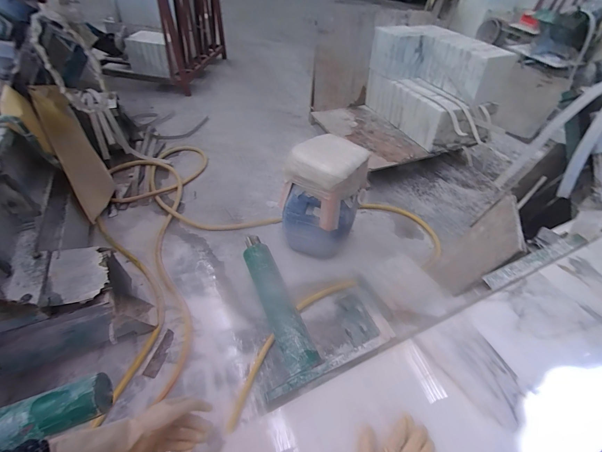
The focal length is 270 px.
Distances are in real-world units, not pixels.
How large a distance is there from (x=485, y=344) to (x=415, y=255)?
3.978 feet

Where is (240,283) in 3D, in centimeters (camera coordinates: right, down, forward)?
(-33.7, 31.8, 149.6)

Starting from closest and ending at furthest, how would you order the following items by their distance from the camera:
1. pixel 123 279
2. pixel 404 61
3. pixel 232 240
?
pixel 123 279 → pixel 232 240 → pixel 404 61

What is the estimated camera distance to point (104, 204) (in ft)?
5.32

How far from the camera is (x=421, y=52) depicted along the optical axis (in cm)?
207.8

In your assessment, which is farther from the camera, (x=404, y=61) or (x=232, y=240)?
(x=404, y=61)

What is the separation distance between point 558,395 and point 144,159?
7.725 ft

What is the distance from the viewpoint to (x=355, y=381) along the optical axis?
546mm

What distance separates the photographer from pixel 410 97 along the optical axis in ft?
6.73

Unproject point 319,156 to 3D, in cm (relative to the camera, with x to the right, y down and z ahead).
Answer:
(8.5, -31.8, 123.5)

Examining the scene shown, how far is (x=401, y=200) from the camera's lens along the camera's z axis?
203.5 centimetres

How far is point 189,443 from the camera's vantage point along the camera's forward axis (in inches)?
20.01

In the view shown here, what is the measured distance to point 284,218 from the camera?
1460 mm

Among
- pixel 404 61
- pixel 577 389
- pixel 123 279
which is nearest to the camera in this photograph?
pixel 577 389

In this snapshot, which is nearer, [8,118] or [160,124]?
[8,118]

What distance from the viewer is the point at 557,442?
1.624ft

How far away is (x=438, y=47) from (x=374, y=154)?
3.066ft

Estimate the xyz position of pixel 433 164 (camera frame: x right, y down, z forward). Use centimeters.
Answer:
(114.0, -53.0, 232.9)

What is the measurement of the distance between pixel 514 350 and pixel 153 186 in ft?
6.92

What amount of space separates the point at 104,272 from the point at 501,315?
133.0 cm

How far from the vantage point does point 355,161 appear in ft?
4.00

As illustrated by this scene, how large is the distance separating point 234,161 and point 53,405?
6.022 ft
